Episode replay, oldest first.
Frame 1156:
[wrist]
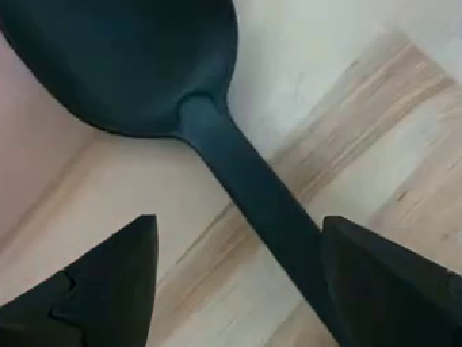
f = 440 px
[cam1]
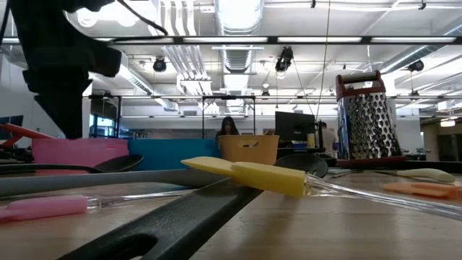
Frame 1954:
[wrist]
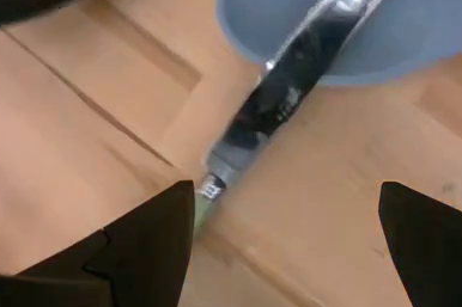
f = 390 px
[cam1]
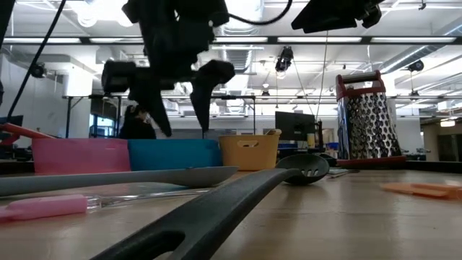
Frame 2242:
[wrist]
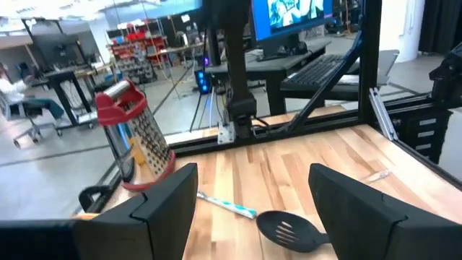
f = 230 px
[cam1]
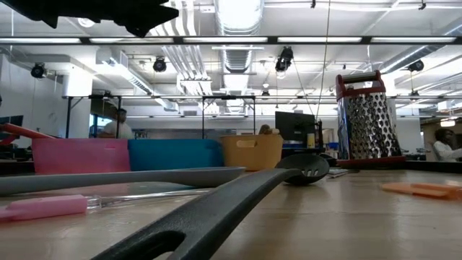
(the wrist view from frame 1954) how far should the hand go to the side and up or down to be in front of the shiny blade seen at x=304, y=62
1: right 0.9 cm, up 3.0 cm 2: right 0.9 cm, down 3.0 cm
1: right 0.9 cm, up 3.0 cm
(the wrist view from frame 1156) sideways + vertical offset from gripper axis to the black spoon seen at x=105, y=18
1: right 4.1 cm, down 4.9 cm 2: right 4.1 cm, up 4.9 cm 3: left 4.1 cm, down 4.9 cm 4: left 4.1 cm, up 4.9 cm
4: left 4.1 cm, up 4.9 cm
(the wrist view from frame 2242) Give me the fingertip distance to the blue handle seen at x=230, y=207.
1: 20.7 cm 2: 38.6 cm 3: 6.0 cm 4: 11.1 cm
2: 38.6 cm
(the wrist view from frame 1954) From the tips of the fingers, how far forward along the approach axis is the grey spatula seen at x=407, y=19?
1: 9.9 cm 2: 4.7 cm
2: 4.7 cm
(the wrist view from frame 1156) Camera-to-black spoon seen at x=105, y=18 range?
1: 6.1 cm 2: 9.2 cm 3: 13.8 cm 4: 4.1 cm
3: 13.8 cm
